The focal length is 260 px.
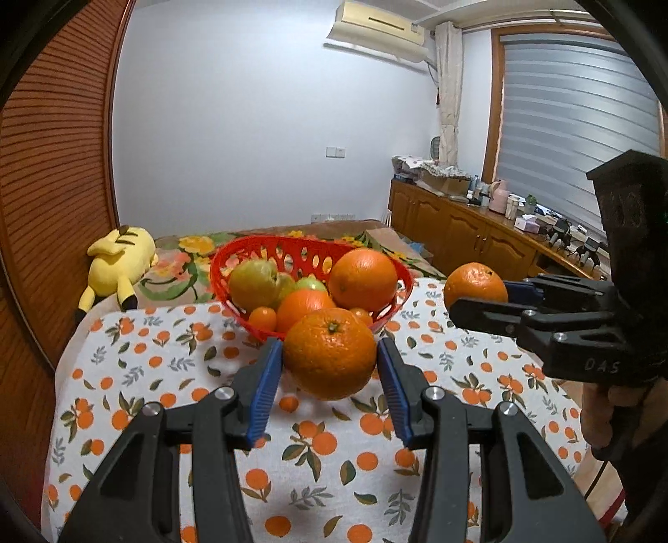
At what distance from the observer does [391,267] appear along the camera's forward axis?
0.299 m

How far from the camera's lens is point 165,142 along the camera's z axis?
1.467 m

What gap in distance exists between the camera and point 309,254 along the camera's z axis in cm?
41.7

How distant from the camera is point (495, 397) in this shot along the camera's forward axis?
0.260 metres

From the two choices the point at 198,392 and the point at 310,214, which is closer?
the point at 198,392

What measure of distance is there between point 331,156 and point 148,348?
81.60 inches

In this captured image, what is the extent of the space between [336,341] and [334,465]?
16.8cm

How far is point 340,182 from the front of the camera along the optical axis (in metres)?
2.149

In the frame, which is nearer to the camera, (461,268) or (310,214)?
(461,268)

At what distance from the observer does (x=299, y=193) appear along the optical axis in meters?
2.085

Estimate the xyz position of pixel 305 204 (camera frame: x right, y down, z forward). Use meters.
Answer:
(-0.228, -0.630, 2.155)

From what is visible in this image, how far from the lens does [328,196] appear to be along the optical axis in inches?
85.91

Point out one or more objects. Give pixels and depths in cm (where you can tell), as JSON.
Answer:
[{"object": "yellow plush toy", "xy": [117, 259], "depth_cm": 65.8}, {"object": "orange-print cloth", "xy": [166, 376], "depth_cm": 24.5}, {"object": "red basket", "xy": [221, 291]}]

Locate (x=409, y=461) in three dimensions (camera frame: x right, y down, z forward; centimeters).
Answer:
(7.5, 17.9, 19.4)

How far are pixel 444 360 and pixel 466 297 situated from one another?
0.752 ft

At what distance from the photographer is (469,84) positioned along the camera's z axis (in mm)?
1517

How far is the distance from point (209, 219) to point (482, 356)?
211.0cm

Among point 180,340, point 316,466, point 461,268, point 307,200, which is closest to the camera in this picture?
point 461,268
